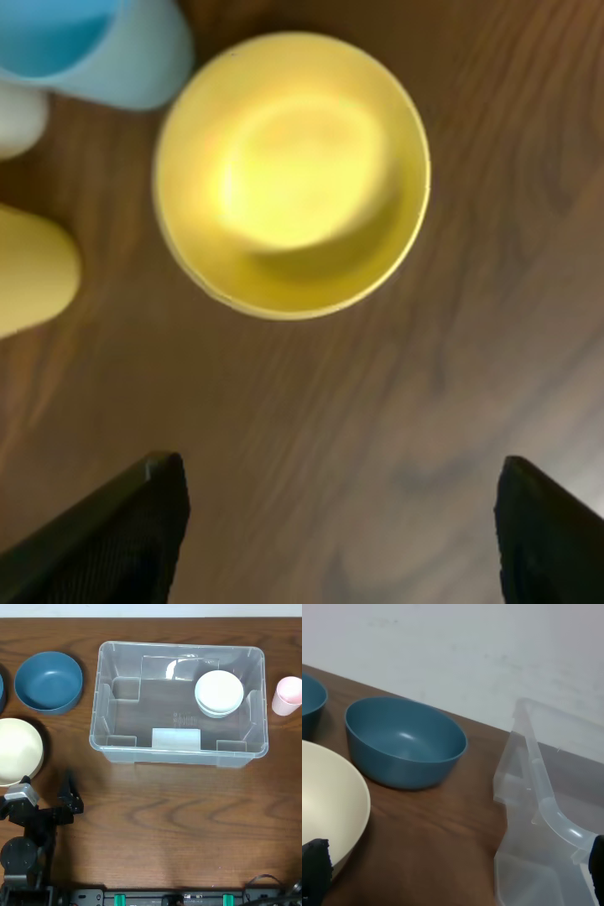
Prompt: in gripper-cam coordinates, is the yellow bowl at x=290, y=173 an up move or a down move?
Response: up

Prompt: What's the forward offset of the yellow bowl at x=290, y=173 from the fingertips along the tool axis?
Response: about 20.2 centimeters

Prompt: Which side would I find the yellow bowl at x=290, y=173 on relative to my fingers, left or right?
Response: left

